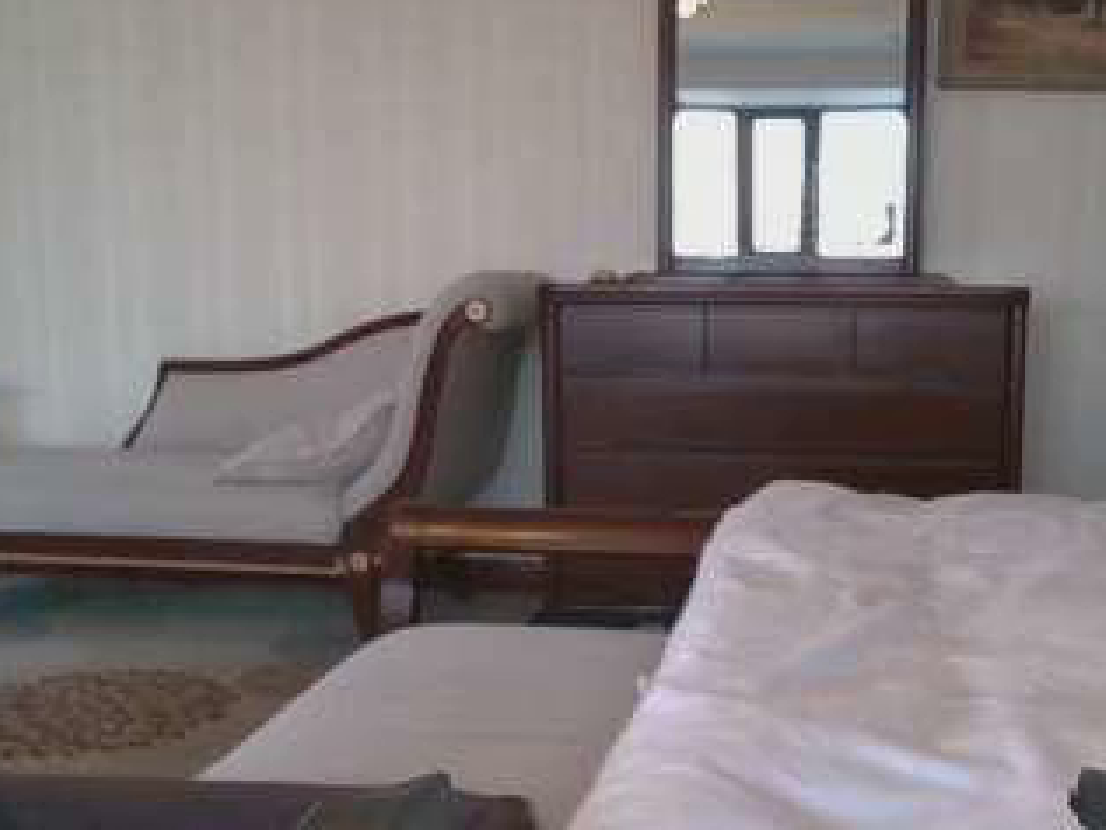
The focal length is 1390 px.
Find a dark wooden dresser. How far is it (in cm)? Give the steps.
Location: (694, 393)
Edges: (547, 393), (1020, 393)
Span in the image = 1020 - 547 = 473 px
True span ≈ 113.2 cm
Distance = focal length * true span / span in the image = 1390 * 113.2 / 473 = 332.7 cm
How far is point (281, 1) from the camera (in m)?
3.73
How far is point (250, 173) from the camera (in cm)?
380.1
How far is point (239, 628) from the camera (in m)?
3.44
